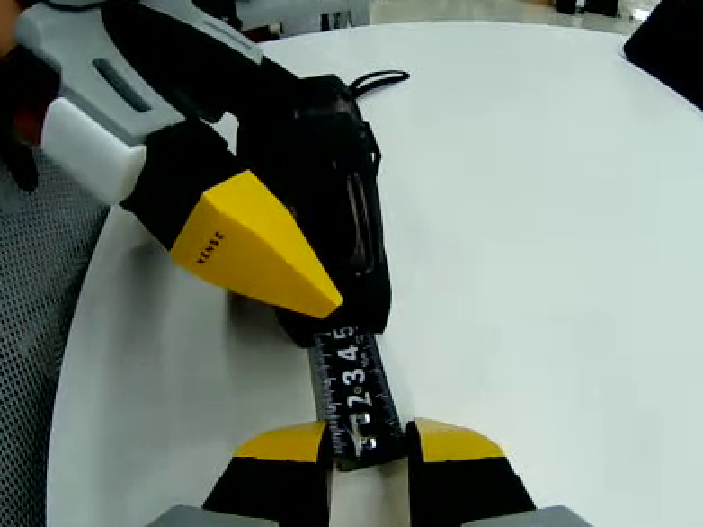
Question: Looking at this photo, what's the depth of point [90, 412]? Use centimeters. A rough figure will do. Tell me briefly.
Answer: Looking through the camera, point [90, 412] is about 13 cm away.

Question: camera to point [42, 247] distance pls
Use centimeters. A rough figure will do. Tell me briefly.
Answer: The distance from the camera to point [42, 247] is 17 cm.

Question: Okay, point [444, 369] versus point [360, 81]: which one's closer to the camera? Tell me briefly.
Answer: Weighing point [444, 369] against point [360, 81] for camera distance, the nearer is point [444, 369].

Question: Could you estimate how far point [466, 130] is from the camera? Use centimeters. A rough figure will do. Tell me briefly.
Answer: Point [466, 130] sits 25 cm from the camera.

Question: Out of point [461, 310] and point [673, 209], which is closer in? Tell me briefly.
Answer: Point [461, 310] and point [673, 209] differ in depth, and the closer of them is point [461, 310].

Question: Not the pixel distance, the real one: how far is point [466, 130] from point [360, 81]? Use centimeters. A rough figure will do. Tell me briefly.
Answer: In the real scene, point [466, 130] and point [360, 81] are separated by 11 cm, point to point.

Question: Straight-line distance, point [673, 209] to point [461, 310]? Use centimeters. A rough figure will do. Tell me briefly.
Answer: The straight-line distance between point [673, 209] and point [461, 310] is 18 cm.

